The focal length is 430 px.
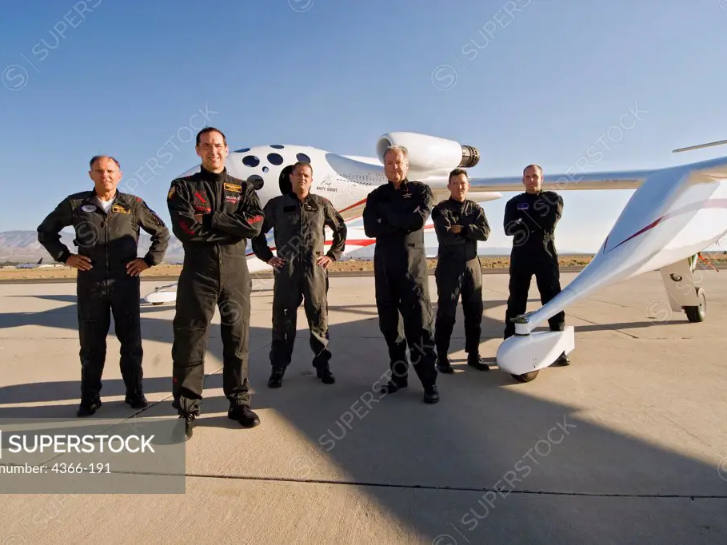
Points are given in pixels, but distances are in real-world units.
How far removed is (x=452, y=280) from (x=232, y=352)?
2.12m

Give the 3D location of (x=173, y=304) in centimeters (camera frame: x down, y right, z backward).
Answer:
(76, -445, -996)

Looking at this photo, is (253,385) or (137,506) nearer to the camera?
(137,506)

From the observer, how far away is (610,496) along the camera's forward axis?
6.09 ft

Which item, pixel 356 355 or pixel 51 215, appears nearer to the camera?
pixel 51 215

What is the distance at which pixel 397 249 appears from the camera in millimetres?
3314

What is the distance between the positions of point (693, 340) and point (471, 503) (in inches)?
176

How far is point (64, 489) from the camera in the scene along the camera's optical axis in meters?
2.00

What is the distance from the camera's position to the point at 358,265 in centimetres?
4862

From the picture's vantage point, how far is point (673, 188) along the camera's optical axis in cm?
383

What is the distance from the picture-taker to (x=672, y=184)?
12.7 feet

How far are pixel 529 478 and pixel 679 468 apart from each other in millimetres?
751

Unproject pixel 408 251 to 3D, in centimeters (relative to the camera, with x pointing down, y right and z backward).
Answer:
(-16, 34, -328)

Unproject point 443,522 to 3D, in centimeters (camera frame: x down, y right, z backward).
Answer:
(99, 32, -169)

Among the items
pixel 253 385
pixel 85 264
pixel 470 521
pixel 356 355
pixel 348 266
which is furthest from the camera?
pixel 348 266

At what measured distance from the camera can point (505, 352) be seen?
3.32 meters

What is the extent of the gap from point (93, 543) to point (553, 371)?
3.54 m

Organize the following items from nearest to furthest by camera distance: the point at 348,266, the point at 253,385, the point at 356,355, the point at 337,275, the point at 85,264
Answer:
the point at 85,264, the point at 253,385, the point at 356,355, the point at 337,275, the point at 348,266

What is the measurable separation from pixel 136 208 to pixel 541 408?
3.36 meters

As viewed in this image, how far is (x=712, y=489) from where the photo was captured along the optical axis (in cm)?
189

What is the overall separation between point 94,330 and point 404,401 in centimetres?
231

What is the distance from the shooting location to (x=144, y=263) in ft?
10.5

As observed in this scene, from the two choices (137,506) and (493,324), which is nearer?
(137,506)
